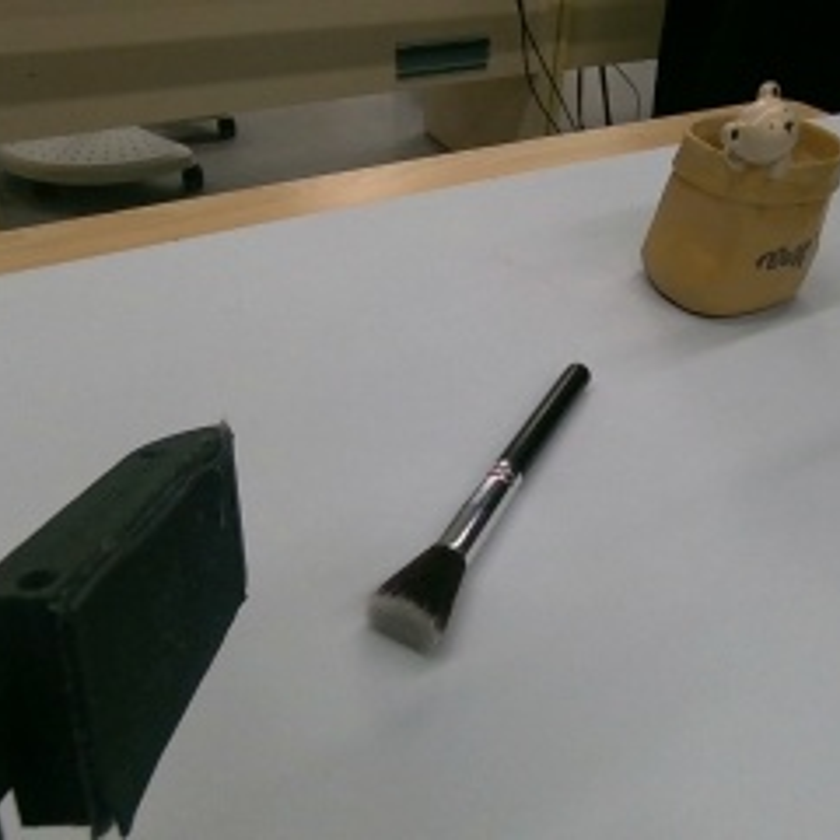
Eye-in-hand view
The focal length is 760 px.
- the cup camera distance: 0.340m
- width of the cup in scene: 0.074m
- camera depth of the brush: 0.257m
